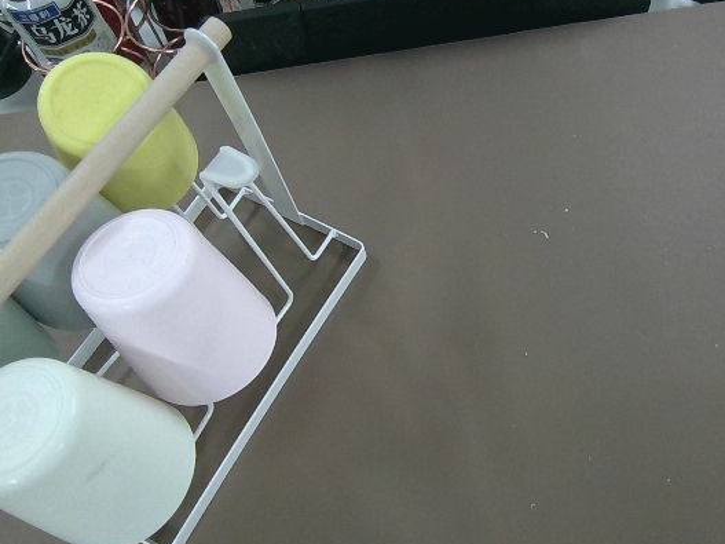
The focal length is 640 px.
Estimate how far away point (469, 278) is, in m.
0.443
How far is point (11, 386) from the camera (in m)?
0.253
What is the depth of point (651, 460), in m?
0.390
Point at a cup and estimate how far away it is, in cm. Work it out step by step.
Pixel: (190, 324)
Edge pixels: (96, 231), (247, 381)
Apparent size = sqrt((247 - 96)^2 + (381 - 231)^2) = 213 px
Physical size: about 9.9 cm
Distance from the camera = focal length * physical size / apparent size = 640 * 9.9 / 213 = 29.7 cm
